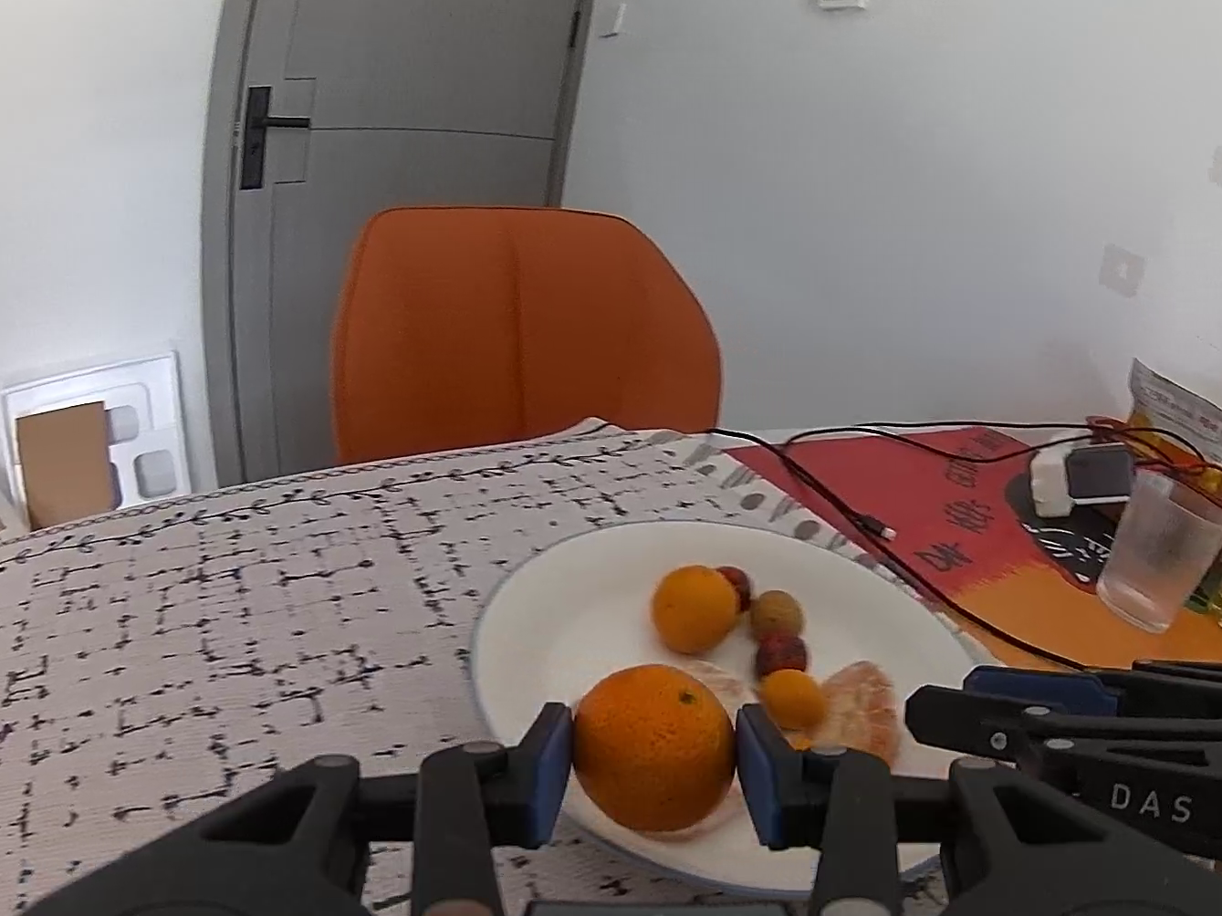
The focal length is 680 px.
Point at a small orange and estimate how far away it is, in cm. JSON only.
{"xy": [652, 737], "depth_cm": 13.7}
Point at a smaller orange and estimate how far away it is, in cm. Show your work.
Location: (793, 700)
Edge pixels: (777, 670), (810, 728)
Apparent span = √((810 - 777)² + (728 - 670)²) = 67 px
Real span ≈ 2.7 cm
Depth = focal length · real span / apparent span = 680 · 2.7 / 67 = 27.4 cm
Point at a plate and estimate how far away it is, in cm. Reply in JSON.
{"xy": [565, 622], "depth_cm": 28.3}
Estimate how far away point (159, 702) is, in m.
0.216
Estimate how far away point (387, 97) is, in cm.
117.6
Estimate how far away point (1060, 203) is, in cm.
65.0
